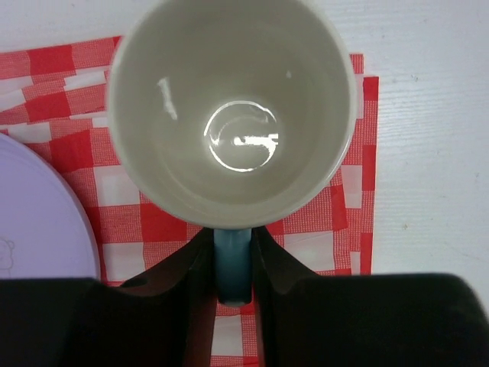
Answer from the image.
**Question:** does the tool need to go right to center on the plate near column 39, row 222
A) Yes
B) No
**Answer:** B) No

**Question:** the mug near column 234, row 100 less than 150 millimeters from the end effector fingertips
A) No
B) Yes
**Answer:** B) Yes

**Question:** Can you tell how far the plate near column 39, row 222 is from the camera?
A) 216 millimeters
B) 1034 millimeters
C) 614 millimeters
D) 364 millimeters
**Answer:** A) 216 millimeters

